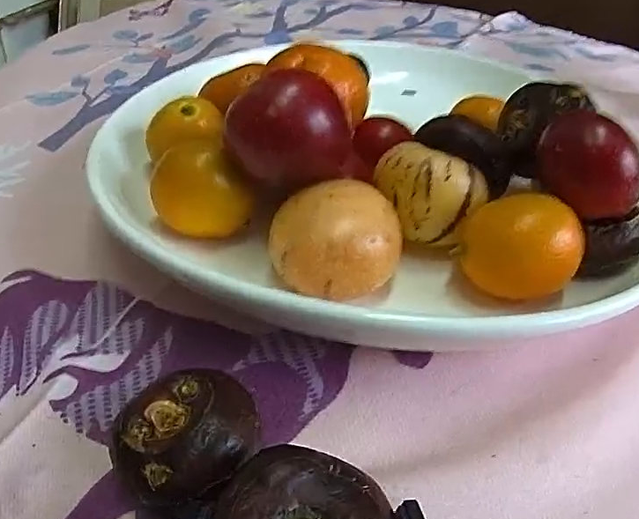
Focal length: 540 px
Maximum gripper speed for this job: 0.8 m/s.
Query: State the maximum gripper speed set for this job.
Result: The maximum gripper speed is 0.8 m/s.
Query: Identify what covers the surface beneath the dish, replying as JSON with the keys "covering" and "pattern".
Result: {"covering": "cloth", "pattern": "leaves and branches"}
Query: The white plate at pixel column 390, row 325: more than 7 cm from the lens or not? (yes/no)
Result: Yes
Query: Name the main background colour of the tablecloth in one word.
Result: Pink
Query: How much farther from the camera is the point at column 525, row 501 than the point at column 258, row 516 in cm? Just the number.
Result: 2.7
Query: Note to self: check how much farther the point at column 479, row 66 is from the camera than the point at column 519, row 452. In cm, please. Just the number.
Result: 17.3
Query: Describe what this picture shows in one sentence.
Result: A pale oval dish holds a mix of orange, yellow, dark red, cream and near-black round produce on a patterned cloth, with more dark round items lying in front of it.
